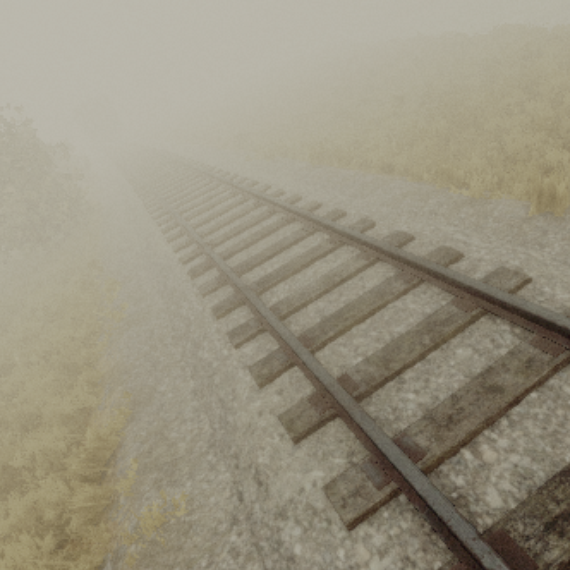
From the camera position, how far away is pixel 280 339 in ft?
19.1

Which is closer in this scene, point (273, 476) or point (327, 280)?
point (273, 476)

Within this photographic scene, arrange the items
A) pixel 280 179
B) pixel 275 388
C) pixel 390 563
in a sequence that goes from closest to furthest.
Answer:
pixel 390 563, pixel 275 388, pixel 280 179

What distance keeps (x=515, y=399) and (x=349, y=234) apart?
12.1 feet

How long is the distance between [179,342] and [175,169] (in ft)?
48.2

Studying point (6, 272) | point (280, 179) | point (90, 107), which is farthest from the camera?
point (90, 107)

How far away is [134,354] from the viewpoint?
7.80m

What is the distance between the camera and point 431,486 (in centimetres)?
322

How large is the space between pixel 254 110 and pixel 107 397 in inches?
974

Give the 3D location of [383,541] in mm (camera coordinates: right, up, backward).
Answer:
(588, -1474, -3365)

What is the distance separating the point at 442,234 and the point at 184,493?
12.8 ft

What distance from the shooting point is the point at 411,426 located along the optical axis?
3.94 metres

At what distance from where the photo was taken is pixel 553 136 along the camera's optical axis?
8.35 m

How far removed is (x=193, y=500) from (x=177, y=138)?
3046 centimetres

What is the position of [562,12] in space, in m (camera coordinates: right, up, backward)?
(11.13, 10.92, -20.18)

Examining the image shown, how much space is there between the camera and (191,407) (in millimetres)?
5937

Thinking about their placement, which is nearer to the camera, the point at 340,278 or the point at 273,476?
the point at 273,476

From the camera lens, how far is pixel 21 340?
464 inches

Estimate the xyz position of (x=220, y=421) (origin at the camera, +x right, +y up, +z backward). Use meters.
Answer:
(-0.58, -1.24, -5.36)

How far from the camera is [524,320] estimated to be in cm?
427

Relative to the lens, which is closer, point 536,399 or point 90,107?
point 536,399

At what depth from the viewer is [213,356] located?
252 inches
